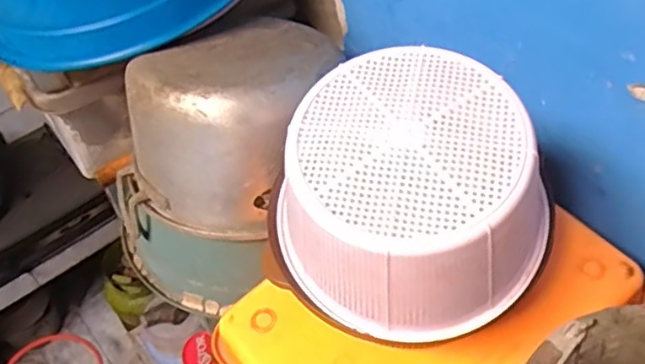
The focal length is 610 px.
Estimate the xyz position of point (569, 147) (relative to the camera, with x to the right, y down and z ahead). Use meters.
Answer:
(0.251, -0.035, 0.614)

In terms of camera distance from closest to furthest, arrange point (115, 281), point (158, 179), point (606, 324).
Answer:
point (606, 324), point (158, 179), point (115, 281)

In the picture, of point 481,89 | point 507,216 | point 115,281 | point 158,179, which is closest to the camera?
point 507,216

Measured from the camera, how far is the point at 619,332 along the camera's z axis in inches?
19.08

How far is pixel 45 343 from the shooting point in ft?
7.880

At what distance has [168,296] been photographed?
0.673 meters

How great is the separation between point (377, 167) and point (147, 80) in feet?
0.916

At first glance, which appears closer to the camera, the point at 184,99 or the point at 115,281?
the point at 184,99

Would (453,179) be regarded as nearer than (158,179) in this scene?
Yes

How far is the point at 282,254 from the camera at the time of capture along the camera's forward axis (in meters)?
0.484

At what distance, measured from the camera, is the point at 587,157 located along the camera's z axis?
0.607m

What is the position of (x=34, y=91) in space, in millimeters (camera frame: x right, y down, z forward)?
(-317, -100, 672)

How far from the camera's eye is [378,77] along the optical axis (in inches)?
16.78

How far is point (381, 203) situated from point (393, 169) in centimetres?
2.4

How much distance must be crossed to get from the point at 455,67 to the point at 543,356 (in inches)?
9.28

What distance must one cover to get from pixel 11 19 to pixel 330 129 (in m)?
0.397

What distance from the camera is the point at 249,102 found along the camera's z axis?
21.71 inches

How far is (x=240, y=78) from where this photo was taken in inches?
22.19

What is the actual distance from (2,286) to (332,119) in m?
1.887

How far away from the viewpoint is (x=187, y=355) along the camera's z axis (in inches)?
49.51

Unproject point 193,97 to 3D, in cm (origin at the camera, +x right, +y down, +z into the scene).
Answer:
(-11.5, -7.5, 54.1)

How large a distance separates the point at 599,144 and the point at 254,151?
33.5cm

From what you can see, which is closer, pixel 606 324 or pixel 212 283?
pixel 606 324
